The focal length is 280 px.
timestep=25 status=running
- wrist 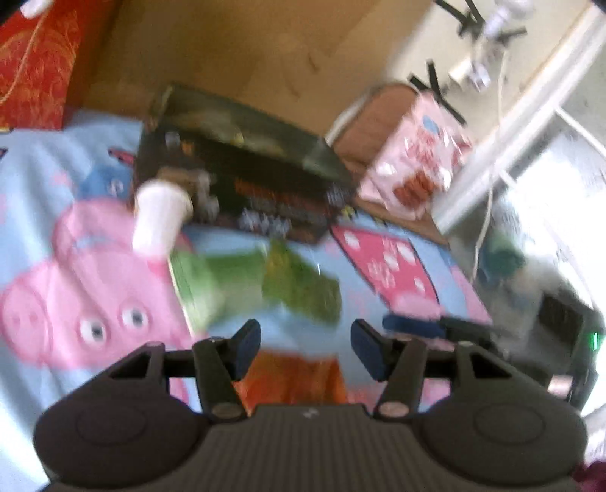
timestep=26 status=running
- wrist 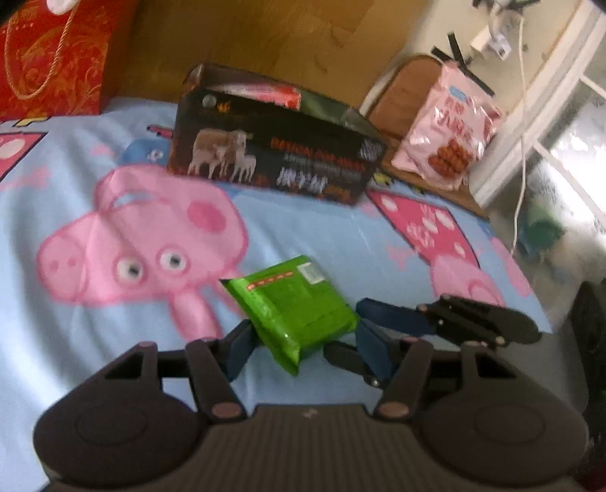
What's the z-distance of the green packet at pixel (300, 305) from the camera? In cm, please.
16.4 cm.
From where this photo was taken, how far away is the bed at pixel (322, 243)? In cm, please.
24.0 cm.
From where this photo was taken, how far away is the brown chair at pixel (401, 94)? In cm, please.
43.4 cm.
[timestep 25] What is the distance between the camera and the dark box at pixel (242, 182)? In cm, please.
21.2 cm.
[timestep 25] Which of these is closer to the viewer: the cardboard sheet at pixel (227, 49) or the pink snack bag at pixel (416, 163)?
The cardboard sheet.
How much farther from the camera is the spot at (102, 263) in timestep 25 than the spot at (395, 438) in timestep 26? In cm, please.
10.5 cm.
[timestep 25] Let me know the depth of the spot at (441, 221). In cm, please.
73.1 cm.
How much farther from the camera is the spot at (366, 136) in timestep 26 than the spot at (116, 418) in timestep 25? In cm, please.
18.7 cm.
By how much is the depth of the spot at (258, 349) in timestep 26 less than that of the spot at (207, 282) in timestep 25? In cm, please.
3.6 cm.
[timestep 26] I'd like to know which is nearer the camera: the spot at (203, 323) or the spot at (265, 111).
The spot at (203, 323).
